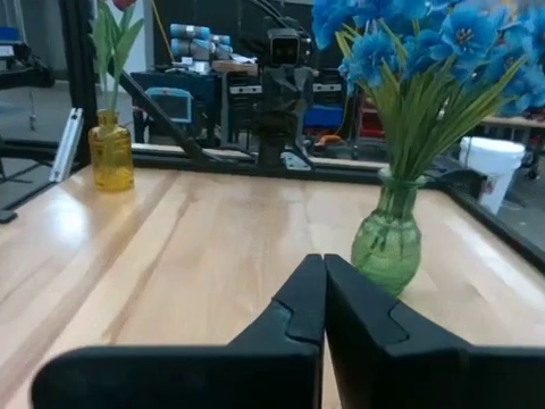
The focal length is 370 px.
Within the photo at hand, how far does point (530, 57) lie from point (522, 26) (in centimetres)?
2.6

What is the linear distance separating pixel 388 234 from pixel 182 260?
23.9 cm

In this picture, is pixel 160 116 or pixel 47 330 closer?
pixel 47 330

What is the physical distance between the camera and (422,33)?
25.1 cm

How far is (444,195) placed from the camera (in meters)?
0.732

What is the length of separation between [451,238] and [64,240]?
1.774ft

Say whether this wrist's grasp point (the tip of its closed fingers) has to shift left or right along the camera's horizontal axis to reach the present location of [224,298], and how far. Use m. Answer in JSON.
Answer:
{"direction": "left", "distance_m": 0.064}

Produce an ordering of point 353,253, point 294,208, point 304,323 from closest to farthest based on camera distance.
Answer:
1. point 304,323
2. point 353,253
3. point 294,208

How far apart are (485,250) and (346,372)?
52.9cm

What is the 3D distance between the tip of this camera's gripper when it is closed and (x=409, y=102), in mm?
238

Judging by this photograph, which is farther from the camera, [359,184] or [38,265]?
[359,184]

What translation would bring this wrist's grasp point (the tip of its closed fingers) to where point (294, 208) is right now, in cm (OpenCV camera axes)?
(2.3, -1.3, 50.6)

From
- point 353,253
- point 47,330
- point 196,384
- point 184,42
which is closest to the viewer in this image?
point 196,384

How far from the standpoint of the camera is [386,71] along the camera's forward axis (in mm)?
292

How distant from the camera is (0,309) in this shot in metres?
0.341

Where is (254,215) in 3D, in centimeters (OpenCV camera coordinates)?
(-2.7, 1.7, 57.7)

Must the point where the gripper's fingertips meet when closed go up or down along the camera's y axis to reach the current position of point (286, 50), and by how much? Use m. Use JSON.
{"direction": "up", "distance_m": 0.255}

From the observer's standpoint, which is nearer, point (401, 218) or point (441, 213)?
point (401, 218)

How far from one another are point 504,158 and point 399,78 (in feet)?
8.945

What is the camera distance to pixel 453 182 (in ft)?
2.471

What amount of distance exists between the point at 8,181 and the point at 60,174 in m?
2.745

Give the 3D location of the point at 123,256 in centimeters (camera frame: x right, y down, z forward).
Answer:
(-17.6, 6.1, 44.1)

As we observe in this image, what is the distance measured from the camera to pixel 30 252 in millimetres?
432

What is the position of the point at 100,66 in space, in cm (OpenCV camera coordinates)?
(-26.0, -20.9, 56.4)

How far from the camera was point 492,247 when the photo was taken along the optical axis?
1.738ft

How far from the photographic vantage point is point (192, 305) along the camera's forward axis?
36.4 cm

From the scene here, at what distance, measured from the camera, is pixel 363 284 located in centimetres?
8.3
